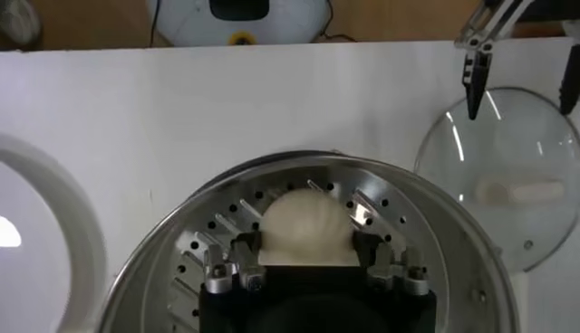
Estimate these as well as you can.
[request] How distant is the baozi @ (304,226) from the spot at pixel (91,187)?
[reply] They're about 0.301 metres apart.
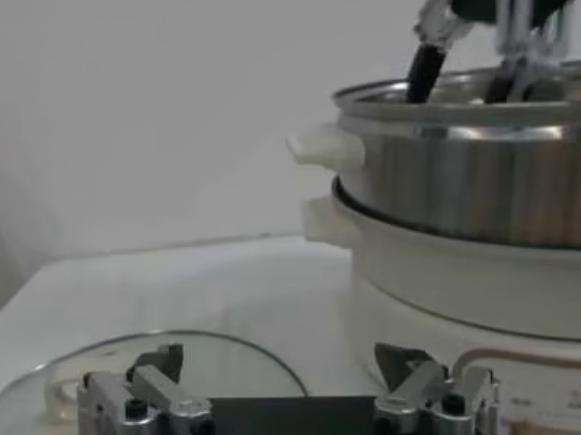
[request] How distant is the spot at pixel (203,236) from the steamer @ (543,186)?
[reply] They're about 0.523 metres apart.
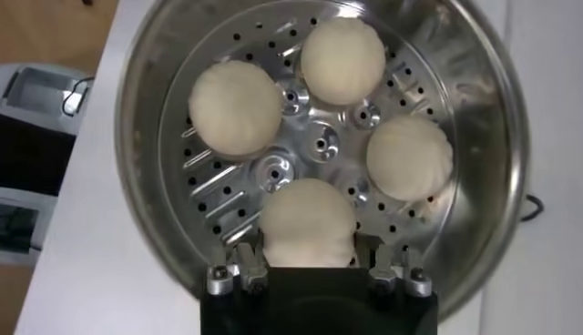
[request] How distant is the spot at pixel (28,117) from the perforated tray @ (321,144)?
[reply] They're about 0.955 metres apart.
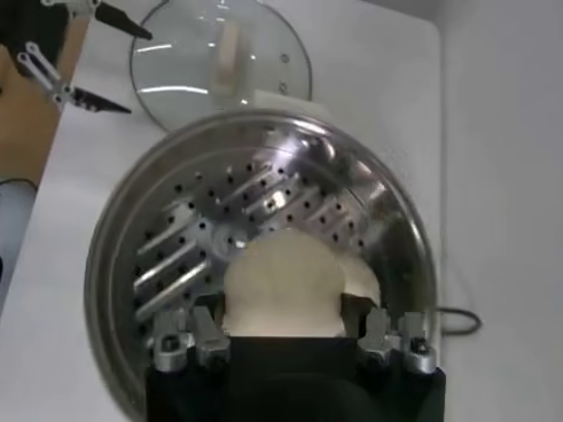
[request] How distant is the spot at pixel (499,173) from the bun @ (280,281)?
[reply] They're about 0.438 metres apart.
